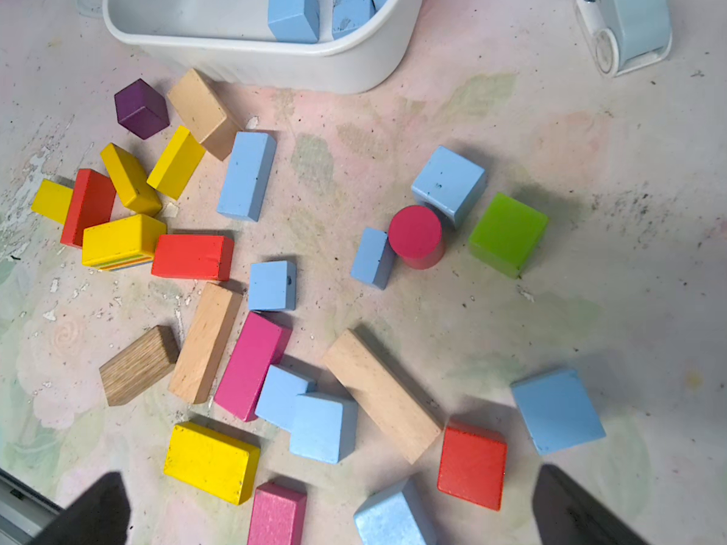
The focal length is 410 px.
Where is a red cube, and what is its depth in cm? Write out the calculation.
Position in the image: (471, 474)
Opposite edges: (441, 460), (504, 470)
Apparent size = sqrt((504 - 441)^2 + (470 - 460)^2) = 64 px
Physical size: about 2.9 cm
Distance from the camera = focal length * physical size / apparent size = 410 * 2.9 / 64 = 18.6 cm
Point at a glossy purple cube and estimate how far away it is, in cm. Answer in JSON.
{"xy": [142, 111], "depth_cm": 33.7}
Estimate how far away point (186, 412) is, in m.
0.295
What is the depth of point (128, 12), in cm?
33.3
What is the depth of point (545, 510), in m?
0.088
